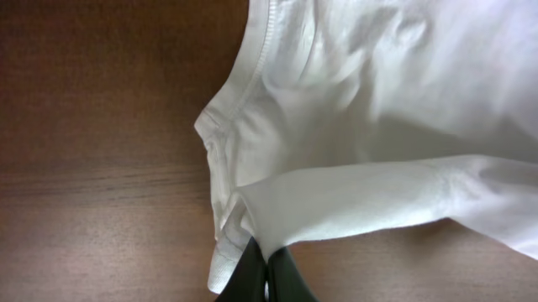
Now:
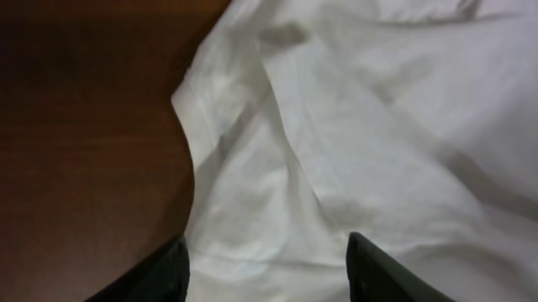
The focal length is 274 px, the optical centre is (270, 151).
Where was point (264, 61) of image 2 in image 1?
out of view
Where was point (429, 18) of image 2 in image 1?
out of view
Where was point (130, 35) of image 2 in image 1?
out of view
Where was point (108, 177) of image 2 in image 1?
[173, 0]
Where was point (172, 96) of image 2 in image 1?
out of view
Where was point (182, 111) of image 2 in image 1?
out of view
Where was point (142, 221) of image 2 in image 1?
[205, 46]
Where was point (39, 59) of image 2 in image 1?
out of view
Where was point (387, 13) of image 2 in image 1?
out of view
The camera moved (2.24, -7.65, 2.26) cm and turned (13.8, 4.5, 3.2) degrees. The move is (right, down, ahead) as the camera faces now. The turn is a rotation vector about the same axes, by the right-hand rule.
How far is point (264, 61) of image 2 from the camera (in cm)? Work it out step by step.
Same point in image 1: out of view, so can't triangulate
Estimated depth ~ 19.8 cm
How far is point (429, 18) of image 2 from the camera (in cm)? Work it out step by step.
Same point in image 1: out of view, so can't triangulate
Estimated depth ~ 20.5 cm
